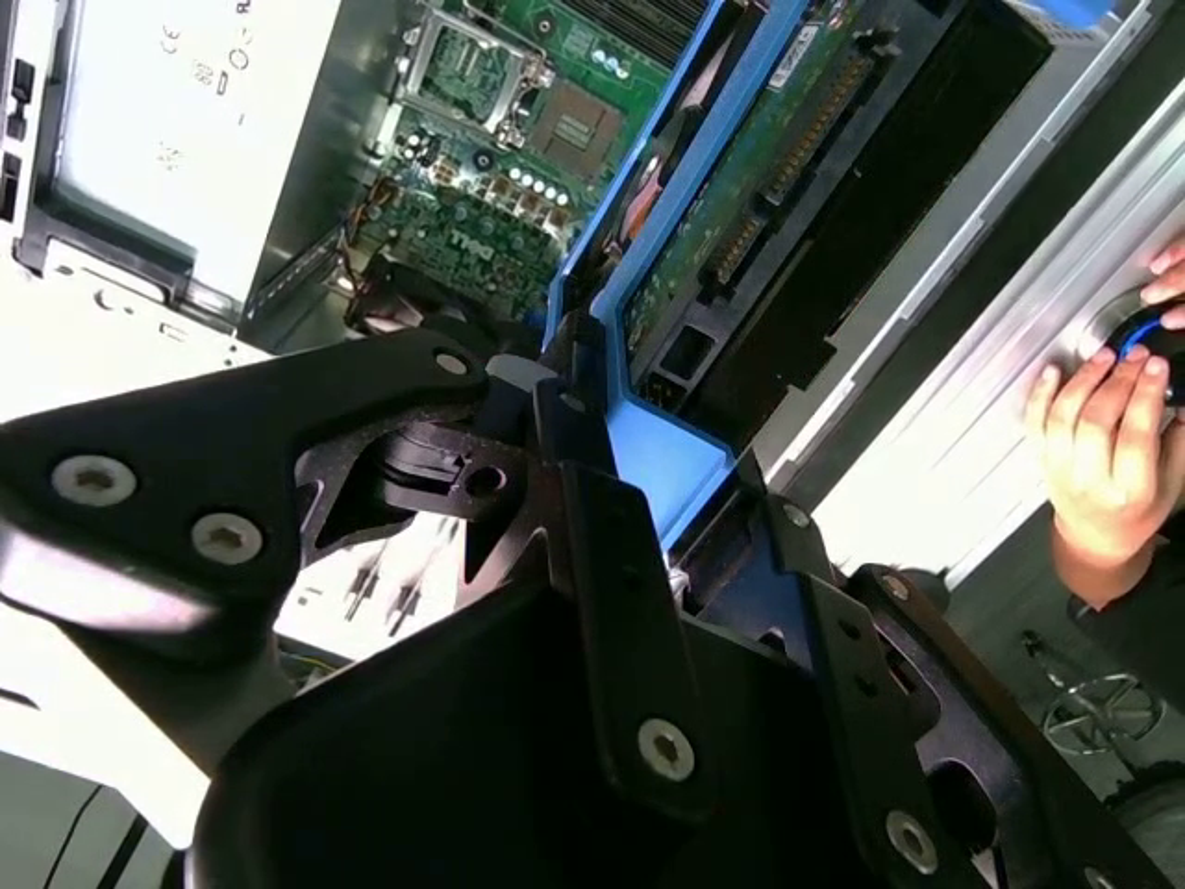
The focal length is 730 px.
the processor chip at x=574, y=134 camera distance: 39.5 cm
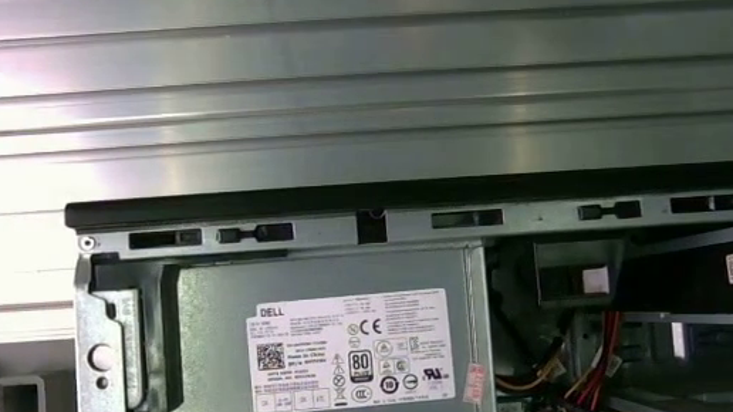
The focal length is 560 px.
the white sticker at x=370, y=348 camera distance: 21.6 cm
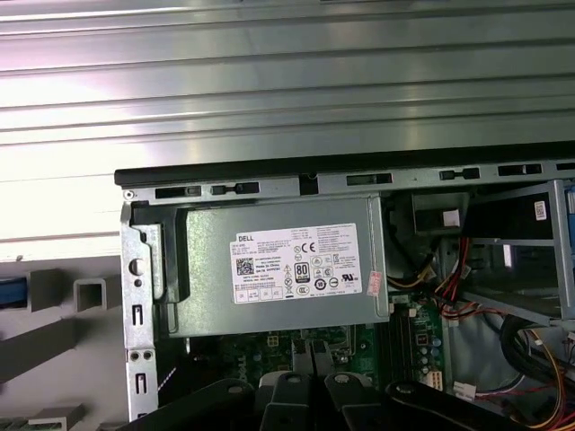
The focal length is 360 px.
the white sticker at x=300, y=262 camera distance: 21.5 cm
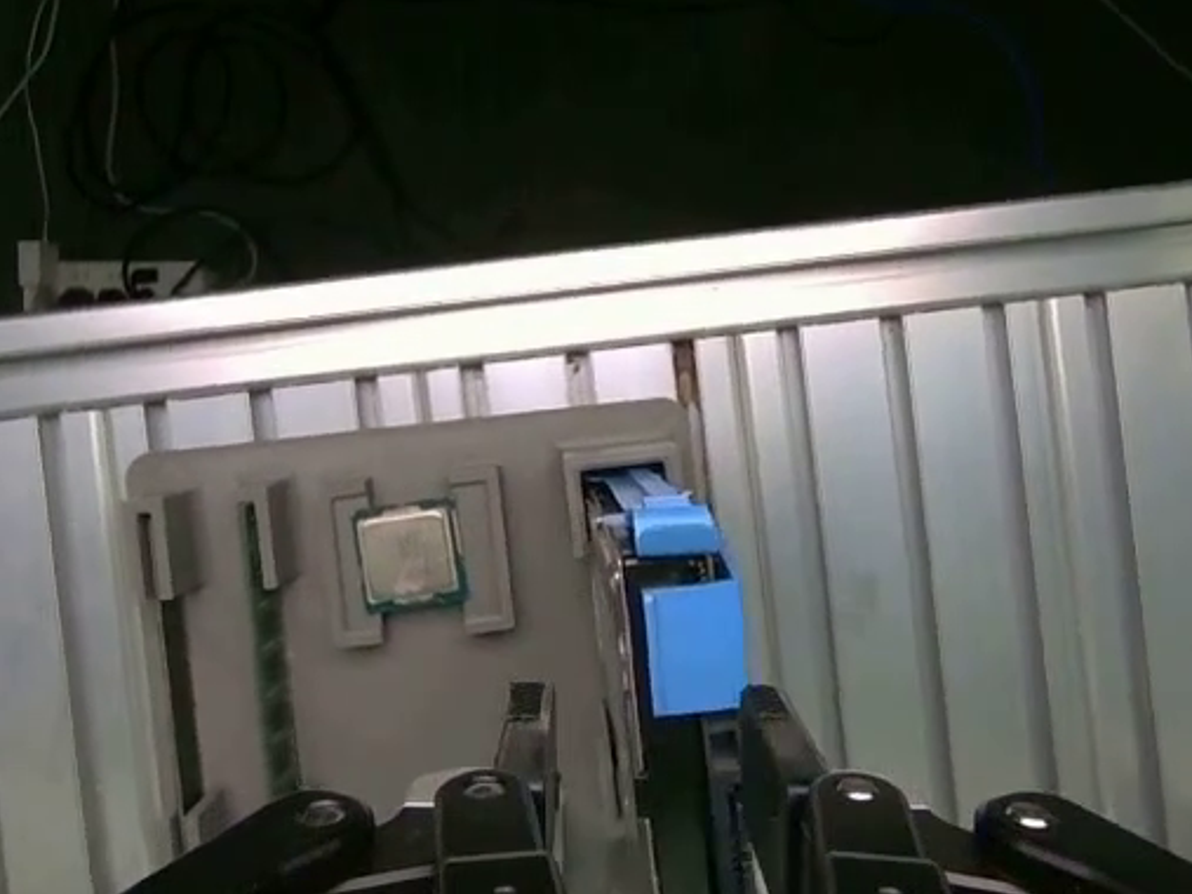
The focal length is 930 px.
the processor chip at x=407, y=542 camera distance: 32.9 cm
